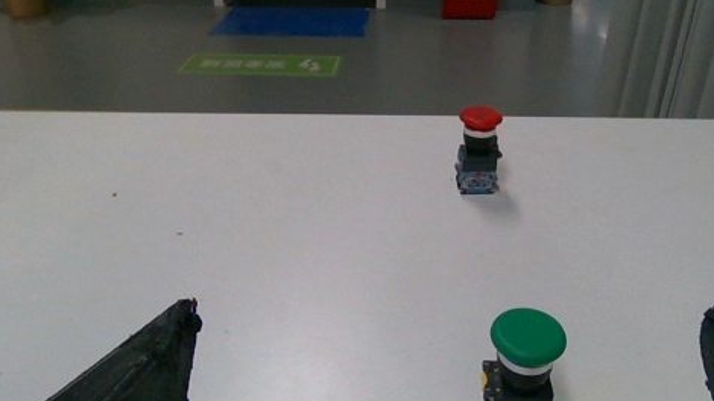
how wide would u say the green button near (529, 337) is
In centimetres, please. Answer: 3.6 centimetres
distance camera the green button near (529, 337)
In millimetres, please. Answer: 293 millimetres
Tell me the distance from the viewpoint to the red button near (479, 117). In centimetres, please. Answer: 53.1 centimetres
